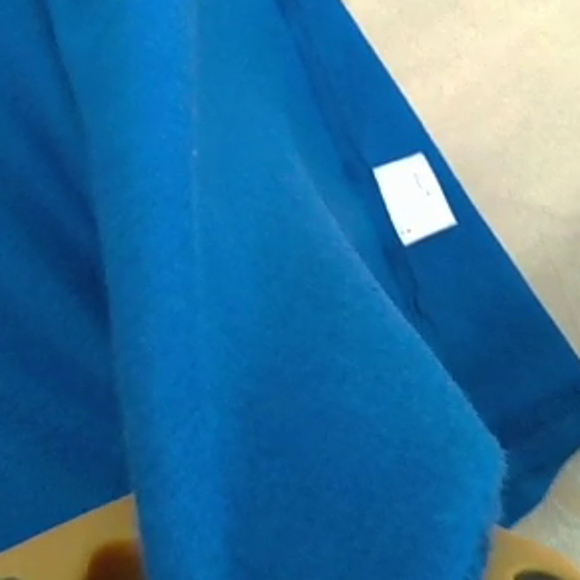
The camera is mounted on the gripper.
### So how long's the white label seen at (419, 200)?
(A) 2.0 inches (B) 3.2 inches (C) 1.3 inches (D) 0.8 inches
C

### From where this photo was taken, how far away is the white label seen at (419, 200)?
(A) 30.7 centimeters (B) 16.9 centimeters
A

